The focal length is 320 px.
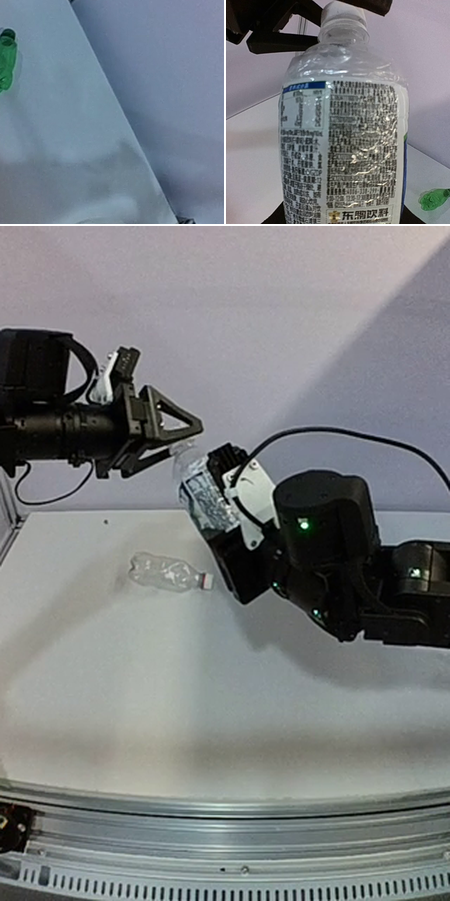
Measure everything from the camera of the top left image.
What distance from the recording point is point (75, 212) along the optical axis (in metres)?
0.599

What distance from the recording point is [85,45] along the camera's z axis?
0.839 m

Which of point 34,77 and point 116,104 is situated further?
point 116,104

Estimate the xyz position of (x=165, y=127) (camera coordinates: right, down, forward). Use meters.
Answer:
(0.141, 0.042, 0.844)

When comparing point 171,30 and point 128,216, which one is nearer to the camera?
point 128,216

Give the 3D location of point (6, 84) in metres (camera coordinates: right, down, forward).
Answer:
(-0.185, -0.047, 0.542)

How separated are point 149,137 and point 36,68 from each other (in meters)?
0.369

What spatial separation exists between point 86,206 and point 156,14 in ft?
1.619

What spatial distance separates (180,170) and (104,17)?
0.470 m

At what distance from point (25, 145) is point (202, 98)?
436 mm

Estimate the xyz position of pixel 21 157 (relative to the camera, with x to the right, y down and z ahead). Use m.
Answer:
(-0.162, 0.082, 0.564)

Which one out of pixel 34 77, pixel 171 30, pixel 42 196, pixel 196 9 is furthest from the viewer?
pixel 171 30

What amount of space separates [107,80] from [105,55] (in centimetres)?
9.6

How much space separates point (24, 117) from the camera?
60.5cm

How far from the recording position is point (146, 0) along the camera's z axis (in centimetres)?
79.8

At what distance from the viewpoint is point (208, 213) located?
2.704 ft

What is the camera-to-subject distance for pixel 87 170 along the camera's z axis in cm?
66.7

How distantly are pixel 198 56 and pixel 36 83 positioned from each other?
1.265 ft

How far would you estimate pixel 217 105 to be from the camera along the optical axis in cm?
75.2

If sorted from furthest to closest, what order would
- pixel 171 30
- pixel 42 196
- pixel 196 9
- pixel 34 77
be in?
pixel 171 30
pixel 196 9
pixel 34 77
pixel 42 196

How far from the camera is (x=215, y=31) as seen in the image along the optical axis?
0.715 meters

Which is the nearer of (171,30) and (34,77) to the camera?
(34,77)

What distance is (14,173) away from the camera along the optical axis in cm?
53.9
